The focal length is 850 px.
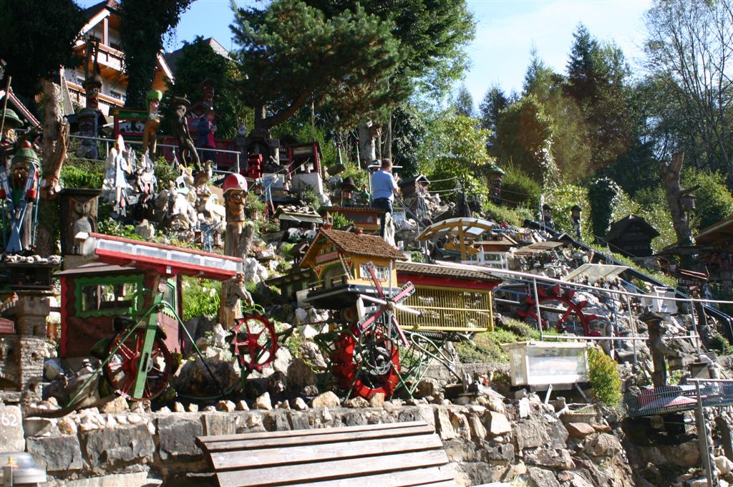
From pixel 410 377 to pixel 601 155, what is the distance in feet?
126

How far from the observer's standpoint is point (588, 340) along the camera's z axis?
17969 millimetres

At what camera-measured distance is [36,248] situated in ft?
54.0

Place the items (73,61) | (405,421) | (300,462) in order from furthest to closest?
(73,61) > (405,421) > (300,462)

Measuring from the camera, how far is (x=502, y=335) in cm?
1869

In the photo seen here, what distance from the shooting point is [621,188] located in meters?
44.3

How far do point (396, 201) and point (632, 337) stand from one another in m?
12.4

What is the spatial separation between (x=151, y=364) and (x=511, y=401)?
20.2 feet

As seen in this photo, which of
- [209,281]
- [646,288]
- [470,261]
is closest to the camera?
[209,281]

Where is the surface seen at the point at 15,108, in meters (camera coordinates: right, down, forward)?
(-11.39, -4.38, 27.47)

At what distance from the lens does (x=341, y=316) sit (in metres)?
13.3

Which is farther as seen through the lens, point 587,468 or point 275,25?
point 275,25

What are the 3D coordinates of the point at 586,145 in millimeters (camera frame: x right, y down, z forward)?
(12290, -5455, 47281)

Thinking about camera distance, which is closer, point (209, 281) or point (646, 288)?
point (209, 281)

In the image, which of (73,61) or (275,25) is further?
(73,61)

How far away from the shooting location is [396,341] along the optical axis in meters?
12.8

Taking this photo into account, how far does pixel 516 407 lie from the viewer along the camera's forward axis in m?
13.2

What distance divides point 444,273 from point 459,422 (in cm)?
355

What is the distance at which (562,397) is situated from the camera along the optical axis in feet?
49.0

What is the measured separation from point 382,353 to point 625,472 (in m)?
5.21

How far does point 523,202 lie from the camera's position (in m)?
36.6

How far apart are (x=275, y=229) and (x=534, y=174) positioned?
23.6 m

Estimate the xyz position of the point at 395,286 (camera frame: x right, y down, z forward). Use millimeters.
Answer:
(464, 681, 13547)
